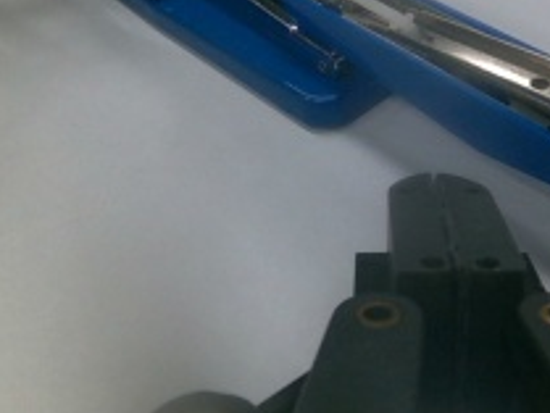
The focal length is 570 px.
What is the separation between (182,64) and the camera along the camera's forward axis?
0.198m

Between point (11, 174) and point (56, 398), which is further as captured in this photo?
point (11, 174)

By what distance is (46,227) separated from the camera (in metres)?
0.162

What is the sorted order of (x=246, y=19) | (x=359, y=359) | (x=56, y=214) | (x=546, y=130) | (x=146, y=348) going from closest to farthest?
(x=359, y=359)
(x=546, y=130)
(x=146, y=348)
(x=56, y=214)
(x=246, y=19)

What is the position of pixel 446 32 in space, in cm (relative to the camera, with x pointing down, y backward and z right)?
(-4.4, -13.7, 4.3)

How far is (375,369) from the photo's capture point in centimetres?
5.8

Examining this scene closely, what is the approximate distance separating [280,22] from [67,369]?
109 millimetres

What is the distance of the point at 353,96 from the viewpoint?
0.164 m

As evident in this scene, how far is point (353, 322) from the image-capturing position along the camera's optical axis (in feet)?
0.216

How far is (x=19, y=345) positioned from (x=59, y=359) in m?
0.011

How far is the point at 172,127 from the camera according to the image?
7.07 inches

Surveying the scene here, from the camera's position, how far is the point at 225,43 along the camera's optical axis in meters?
0.188

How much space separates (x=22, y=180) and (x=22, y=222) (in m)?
0.016

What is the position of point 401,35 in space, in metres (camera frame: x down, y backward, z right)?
(-0.044, -0.141, 0.032)

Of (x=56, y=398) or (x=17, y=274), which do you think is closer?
(x=56, y=398)

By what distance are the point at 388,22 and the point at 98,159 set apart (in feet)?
0.299

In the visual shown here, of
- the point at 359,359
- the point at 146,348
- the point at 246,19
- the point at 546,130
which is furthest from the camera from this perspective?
the point at 246,19

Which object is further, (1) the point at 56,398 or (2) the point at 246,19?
(2) the point at 246,19

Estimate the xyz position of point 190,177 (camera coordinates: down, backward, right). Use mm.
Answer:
(-8, -166, -22)

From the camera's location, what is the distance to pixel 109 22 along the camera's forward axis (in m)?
0.219

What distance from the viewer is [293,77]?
0.561 ft

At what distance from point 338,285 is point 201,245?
0.121 feet

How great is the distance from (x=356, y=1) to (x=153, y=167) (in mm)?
73
